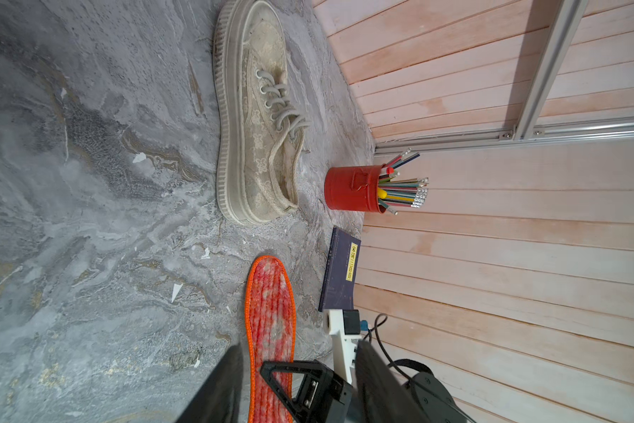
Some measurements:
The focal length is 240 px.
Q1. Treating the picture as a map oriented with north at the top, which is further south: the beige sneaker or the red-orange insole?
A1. The red-orange insole

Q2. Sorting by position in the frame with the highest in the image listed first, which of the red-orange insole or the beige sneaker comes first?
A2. The beige sneaker

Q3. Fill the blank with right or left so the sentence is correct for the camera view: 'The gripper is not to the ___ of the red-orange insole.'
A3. Left

